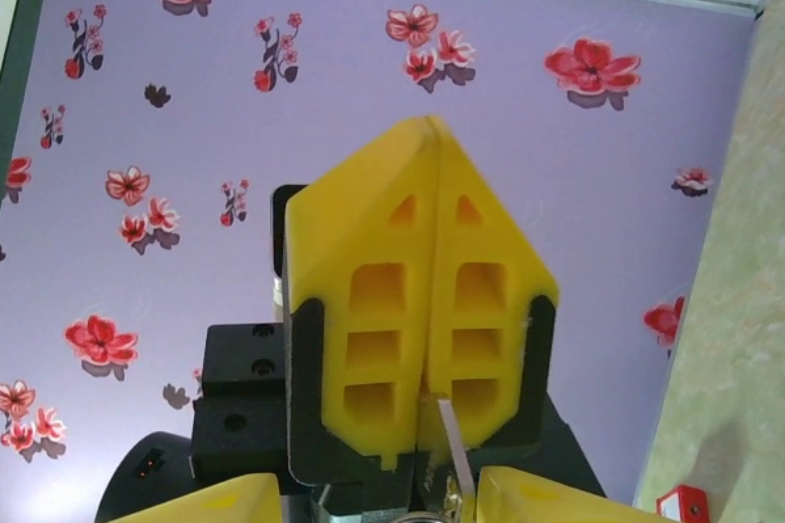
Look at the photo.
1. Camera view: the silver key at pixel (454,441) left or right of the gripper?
right
